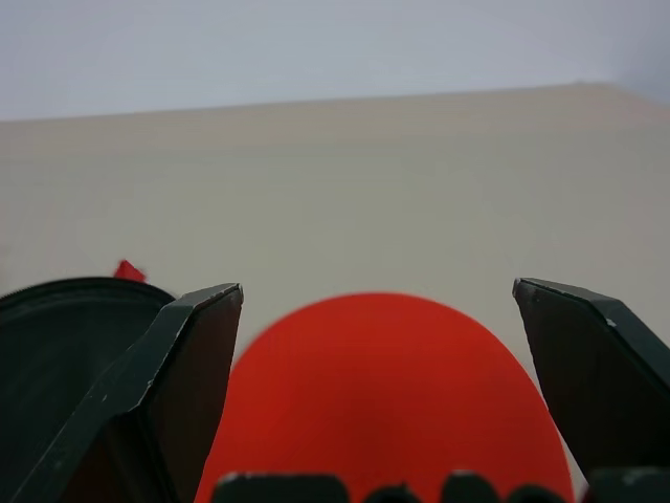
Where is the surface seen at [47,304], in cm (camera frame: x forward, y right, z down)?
(25.3, -17.5, 3.3)

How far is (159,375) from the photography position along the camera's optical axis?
61 millimetres

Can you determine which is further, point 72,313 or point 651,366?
point 72,313

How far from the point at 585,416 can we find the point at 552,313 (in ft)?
0.067

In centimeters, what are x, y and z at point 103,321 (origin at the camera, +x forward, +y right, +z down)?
(24.3, -13.4, 4.1)

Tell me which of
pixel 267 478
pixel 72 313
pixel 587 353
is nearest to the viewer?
pixel 267 478

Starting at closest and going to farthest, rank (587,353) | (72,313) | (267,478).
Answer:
1. (267,478)
2. (587,353)
3. (72,313)

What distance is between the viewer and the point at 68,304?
0.831ft

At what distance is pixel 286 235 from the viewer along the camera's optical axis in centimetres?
32.3

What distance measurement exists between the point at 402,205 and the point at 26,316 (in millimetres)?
279

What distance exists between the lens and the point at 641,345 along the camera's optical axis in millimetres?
65

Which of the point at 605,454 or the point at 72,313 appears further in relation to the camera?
the point at 72,313

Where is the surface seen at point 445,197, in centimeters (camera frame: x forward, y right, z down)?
(36.2, 10.2, -4.7)

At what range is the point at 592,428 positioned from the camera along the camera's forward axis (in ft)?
0.234

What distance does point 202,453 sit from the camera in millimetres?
73

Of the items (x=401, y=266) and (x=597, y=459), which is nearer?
(x=597, y=459)

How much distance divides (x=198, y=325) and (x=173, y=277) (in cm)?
22.5

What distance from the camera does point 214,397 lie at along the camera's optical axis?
8.1cm

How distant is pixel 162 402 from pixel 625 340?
0.073 metres

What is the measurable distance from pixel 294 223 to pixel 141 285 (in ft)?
0.415

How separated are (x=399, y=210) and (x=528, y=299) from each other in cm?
25.7

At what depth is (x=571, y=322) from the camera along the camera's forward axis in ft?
0.256

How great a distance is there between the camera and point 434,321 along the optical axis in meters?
0.213
